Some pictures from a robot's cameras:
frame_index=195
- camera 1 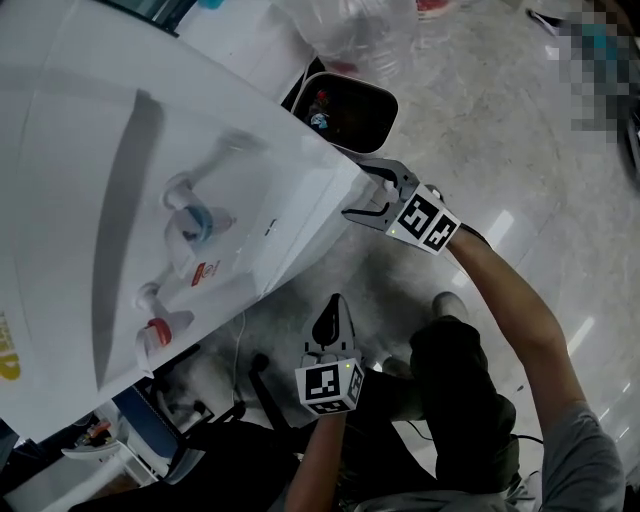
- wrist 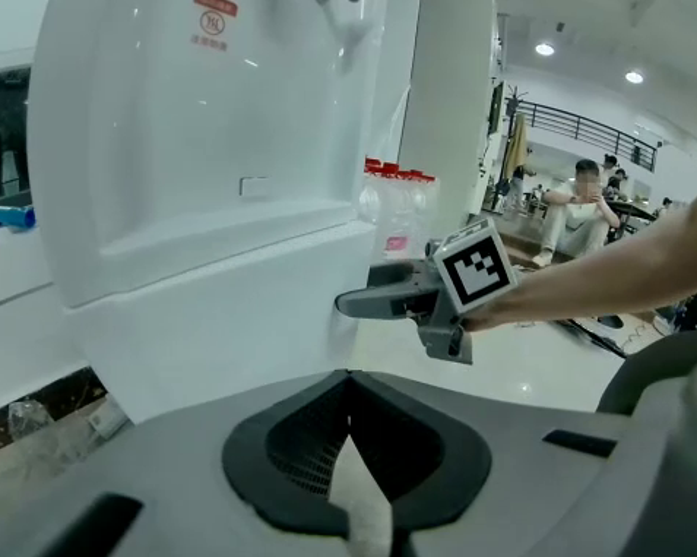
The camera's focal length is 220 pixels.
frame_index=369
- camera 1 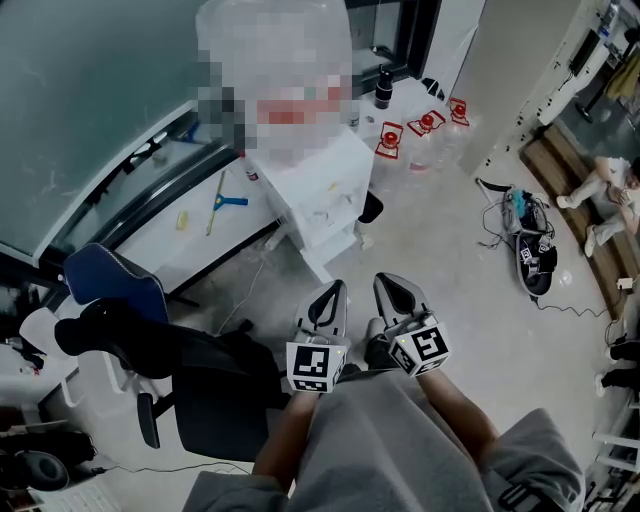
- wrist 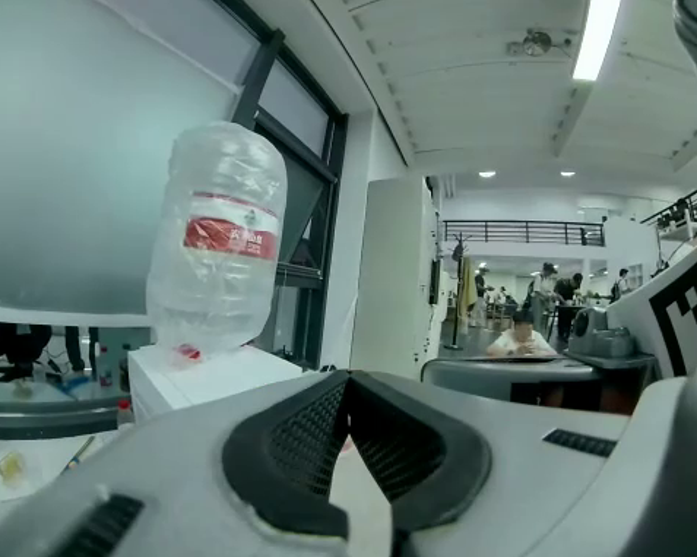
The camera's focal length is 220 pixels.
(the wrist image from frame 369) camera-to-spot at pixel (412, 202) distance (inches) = 55.1
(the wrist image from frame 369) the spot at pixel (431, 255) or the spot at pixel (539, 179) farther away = spot at pixel (539, 179)
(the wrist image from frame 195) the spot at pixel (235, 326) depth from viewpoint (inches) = 6.3
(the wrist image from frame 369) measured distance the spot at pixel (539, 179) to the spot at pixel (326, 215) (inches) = 303.1
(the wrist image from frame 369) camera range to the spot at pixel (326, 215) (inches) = 64.5
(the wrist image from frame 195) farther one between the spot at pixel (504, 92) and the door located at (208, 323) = spot at pixel (504, 92)
